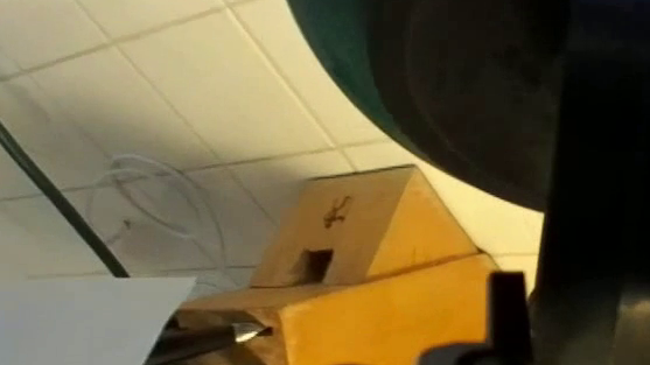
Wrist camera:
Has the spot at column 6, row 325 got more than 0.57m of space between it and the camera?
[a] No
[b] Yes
a
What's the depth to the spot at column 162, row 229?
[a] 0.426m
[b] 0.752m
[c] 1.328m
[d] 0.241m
b
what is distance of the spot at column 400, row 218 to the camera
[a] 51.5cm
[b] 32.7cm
a
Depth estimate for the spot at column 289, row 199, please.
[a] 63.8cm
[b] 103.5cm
a
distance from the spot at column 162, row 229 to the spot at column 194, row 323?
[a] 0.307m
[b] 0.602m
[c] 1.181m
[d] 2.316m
a
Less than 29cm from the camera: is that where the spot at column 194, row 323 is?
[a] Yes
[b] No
b
